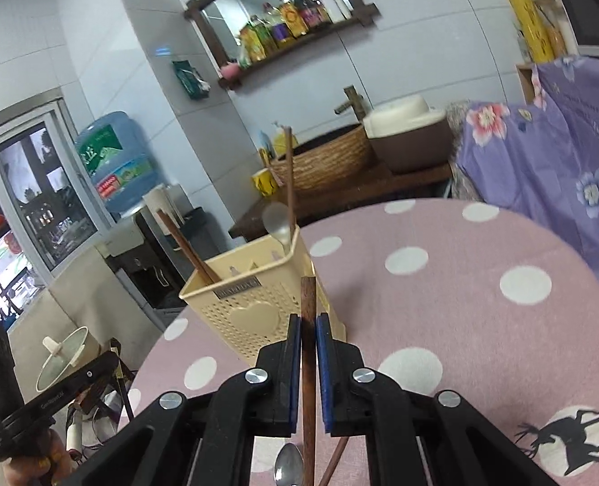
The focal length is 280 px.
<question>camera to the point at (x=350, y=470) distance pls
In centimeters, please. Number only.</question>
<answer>18.3</answer>
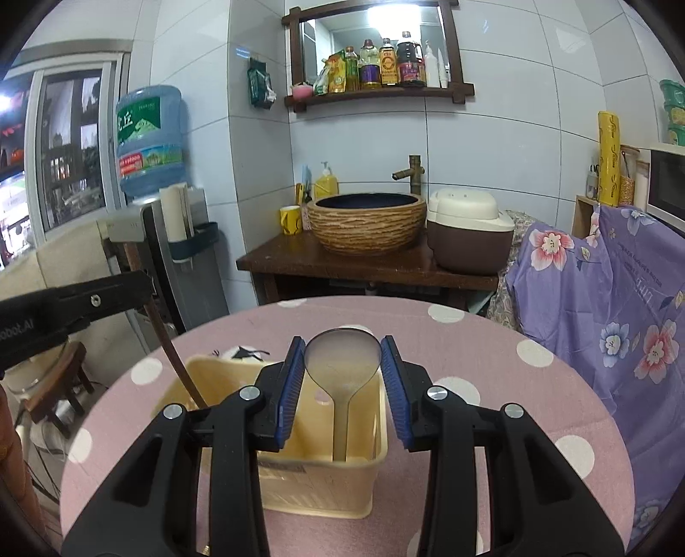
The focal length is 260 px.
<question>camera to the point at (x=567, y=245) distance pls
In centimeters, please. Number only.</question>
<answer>47.7</answer>
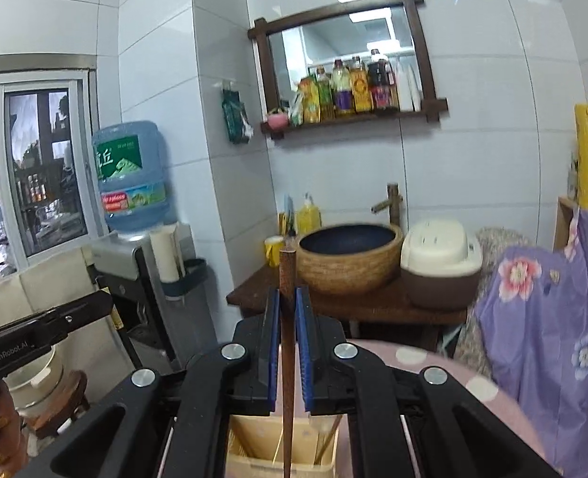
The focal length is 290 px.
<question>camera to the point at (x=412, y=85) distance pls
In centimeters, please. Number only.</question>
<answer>88.2</answer>
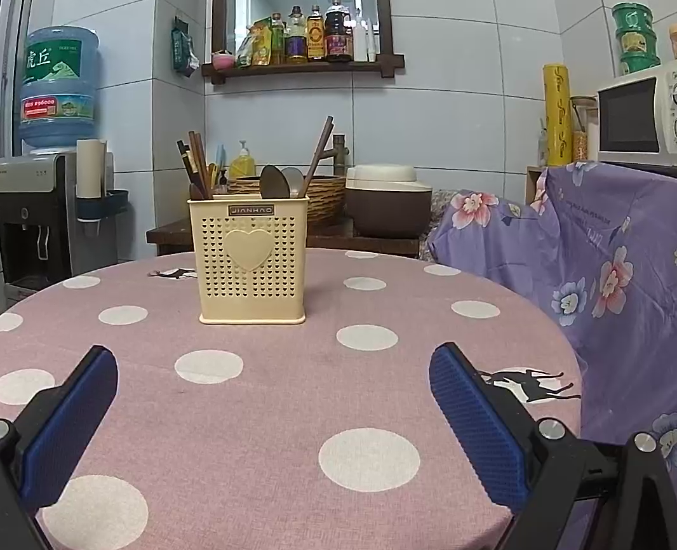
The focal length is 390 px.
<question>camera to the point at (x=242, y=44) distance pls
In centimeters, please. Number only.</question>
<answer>126.0</answer>
